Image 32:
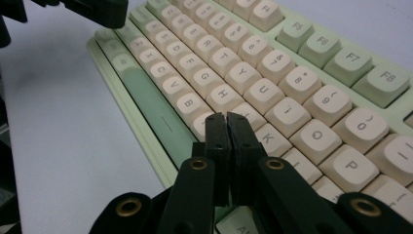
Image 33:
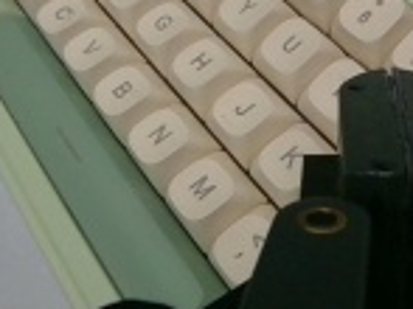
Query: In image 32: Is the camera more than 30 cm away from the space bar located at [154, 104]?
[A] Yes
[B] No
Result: [B]
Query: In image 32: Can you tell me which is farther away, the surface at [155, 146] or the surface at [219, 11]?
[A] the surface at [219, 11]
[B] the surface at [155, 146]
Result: [A]
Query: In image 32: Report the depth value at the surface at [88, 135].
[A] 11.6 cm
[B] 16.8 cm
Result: [B]
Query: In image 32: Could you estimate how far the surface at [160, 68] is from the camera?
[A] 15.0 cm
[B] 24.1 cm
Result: [A]
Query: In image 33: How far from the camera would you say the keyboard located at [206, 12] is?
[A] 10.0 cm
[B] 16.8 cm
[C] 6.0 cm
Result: [B]
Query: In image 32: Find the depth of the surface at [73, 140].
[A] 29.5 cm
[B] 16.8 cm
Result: [B]
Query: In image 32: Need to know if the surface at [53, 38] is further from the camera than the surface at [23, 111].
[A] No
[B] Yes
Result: [B]
